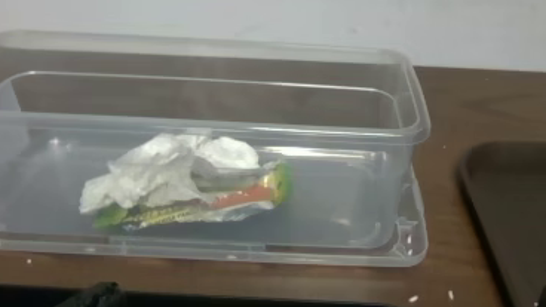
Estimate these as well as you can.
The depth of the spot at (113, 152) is 12.2 inches.
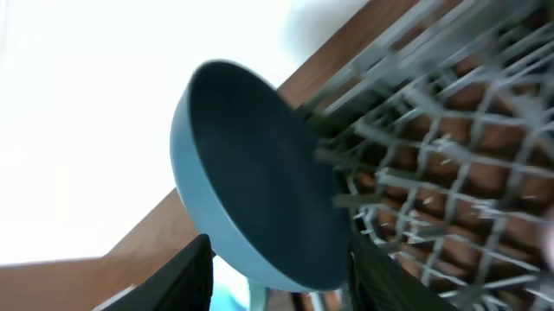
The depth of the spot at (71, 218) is 29.1 inches.
